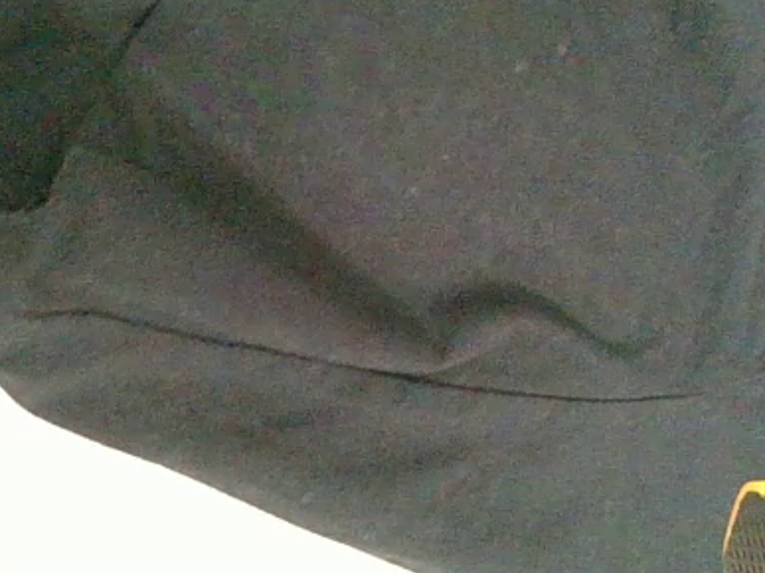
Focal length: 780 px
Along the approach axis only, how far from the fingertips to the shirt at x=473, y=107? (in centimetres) 11.5
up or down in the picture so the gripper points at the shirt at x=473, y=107 up
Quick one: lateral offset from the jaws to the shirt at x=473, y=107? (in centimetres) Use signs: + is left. -3.1
